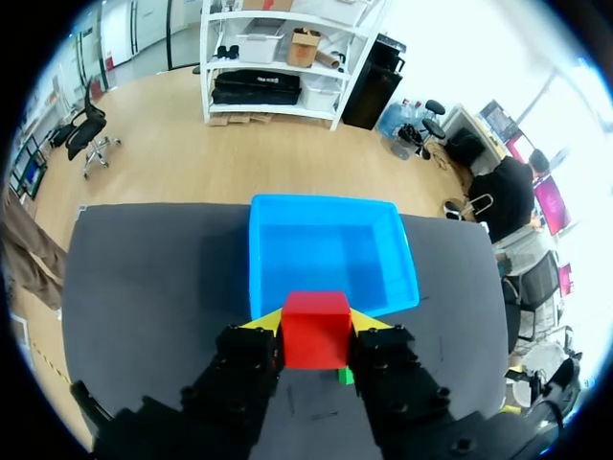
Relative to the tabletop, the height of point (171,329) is 0 cm.
